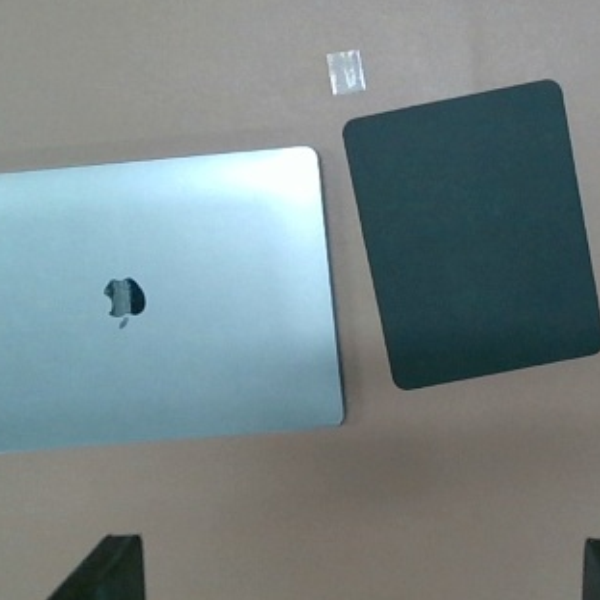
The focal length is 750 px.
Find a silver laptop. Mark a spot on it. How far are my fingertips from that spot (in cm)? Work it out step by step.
Where the fingertips would meet: at (365, 555), depth ≈ 16.4 cm
Silver laptop: at (122, 302), depth ≈ 55.4 cm
Forward = object depth - fingertip depth = 55.4 - 16.4 = 39.0 cm
Right of the fingertips ≈ -20.6 cm
Down from the fingertips ≈ -4.1 cm
Total distance = sqrt(forward^2 + right^2 + down^2) = sqrt(39.0^2 + (-20.6)^2 + (-4.1)^2) = 44.3 cm
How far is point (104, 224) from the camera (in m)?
0.548
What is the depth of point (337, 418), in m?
0.563
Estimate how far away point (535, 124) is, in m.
0.546
